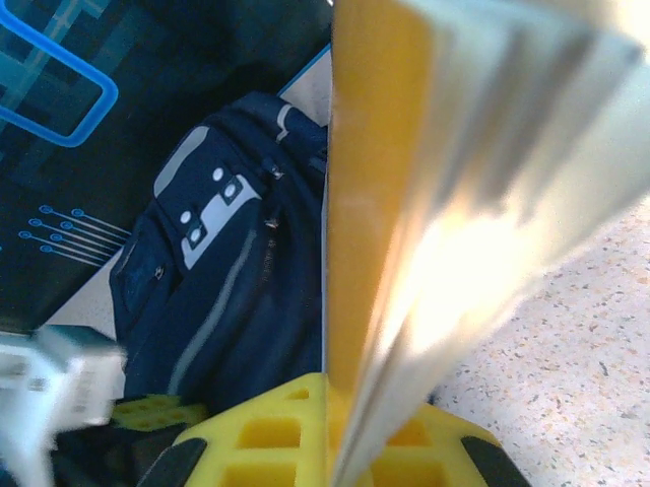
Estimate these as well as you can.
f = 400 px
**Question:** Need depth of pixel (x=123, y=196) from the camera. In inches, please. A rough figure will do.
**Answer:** Approximately 25 in.

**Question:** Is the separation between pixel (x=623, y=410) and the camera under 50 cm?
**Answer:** Yes.

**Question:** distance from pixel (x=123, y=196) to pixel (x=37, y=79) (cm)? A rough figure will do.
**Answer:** Roughly 20 cm in a straight line.

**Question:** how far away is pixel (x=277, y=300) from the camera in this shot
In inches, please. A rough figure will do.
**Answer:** Pixel (x=277, y=300) sits about 12 in away.

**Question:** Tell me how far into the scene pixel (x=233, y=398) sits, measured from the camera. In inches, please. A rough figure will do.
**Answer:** It's roughly 12 in from the lens.

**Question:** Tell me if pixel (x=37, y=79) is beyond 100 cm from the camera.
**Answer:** No.

